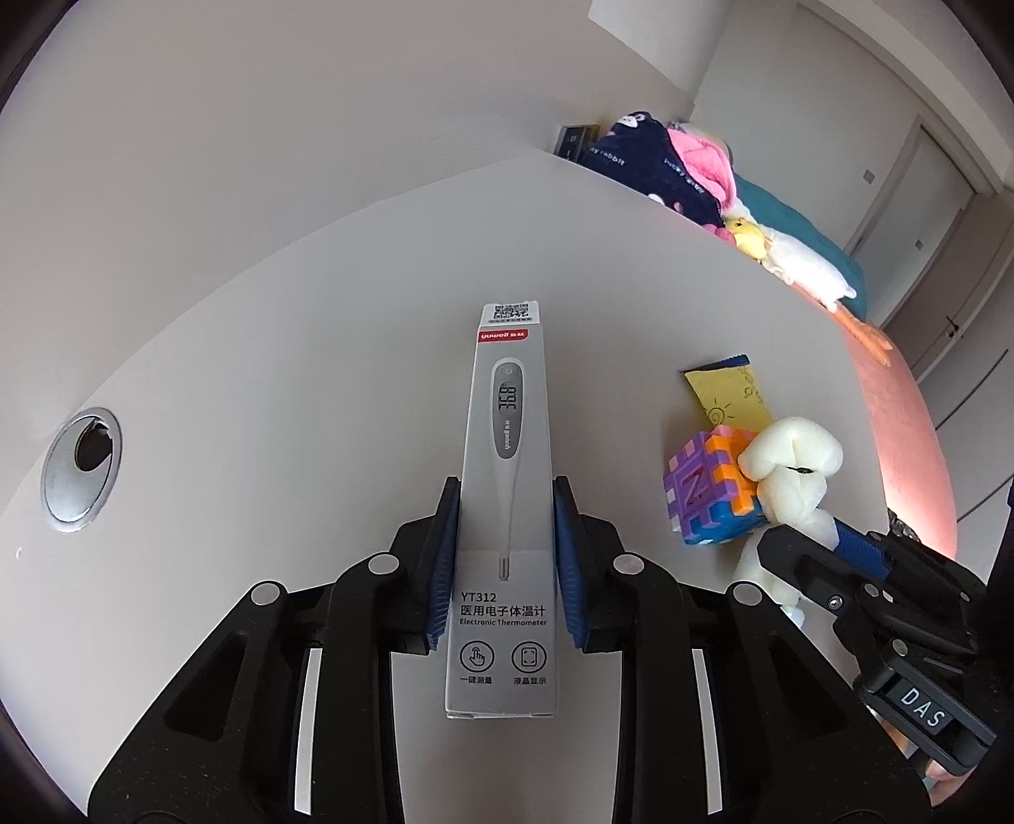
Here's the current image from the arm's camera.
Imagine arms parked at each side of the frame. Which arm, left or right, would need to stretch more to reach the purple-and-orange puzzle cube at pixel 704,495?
left
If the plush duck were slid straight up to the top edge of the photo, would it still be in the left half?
no
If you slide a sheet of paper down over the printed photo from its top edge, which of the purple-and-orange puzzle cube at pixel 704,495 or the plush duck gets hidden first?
the plush duck
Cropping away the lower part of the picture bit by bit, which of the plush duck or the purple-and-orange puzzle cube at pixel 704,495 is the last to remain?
the plush duck
